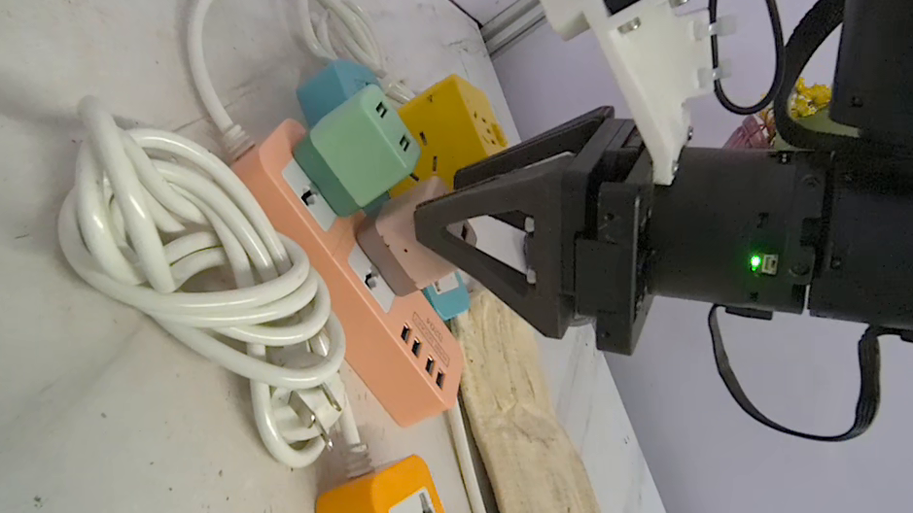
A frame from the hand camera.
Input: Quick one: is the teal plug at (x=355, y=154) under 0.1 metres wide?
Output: yes
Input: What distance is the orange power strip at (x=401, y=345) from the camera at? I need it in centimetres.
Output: 32.8 centimetres
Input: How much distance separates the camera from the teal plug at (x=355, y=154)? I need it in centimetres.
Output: 30.2 centimetres
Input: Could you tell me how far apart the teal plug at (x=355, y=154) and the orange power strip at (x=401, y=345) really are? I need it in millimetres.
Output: 91 millimetres
